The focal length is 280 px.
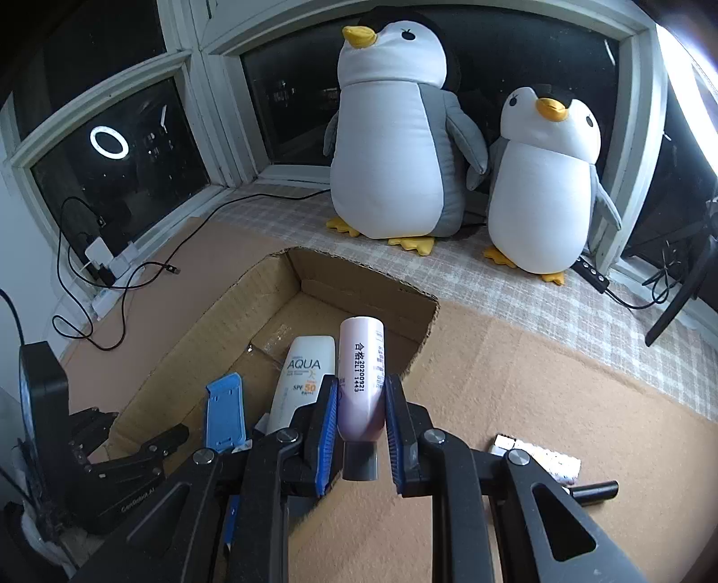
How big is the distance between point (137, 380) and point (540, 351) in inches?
17.41

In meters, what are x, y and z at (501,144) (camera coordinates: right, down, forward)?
(0.144, -0.170, 0.217)

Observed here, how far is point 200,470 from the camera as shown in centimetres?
5.6

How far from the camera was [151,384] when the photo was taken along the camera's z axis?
0.18 m

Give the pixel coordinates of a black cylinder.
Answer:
[592,489]

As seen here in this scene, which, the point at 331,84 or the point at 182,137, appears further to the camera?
the point at 182,137

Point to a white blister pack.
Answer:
[538, 457]

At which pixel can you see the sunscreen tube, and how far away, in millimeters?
[305, 376], 196 millimeters

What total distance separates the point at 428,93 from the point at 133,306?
0.51 meters

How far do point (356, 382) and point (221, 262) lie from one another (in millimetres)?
341

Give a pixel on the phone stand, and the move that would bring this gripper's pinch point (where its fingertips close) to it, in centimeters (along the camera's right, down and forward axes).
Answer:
(224,412), offset (-11.4, 4.7, 7.0)

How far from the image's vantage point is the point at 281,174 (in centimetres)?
52.4

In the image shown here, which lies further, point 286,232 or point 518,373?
point 286,232

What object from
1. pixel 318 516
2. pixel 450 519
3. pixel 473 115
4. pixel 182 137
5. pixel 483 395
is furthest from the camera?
pixel 182 137

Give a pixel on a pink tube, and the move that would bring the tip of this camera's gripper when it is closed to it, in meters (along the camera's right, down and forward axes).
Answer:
(361, 385), offset (-0.001, -0.007, -0.020)

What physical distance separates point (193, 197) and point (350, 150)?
0.45 m

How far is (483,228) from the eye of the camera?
34.1cm

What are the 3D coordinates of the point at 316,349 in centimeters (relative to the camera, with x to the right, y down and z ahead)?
(-3.5, 3.0, 21.5)

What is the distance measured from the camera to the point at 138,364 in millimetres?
265

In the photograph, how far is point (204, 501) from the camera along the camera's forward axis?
0.05 metres

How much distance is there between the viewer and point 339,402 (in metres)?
0.11

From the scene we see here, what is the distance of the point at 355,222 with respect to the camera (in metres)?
0.33
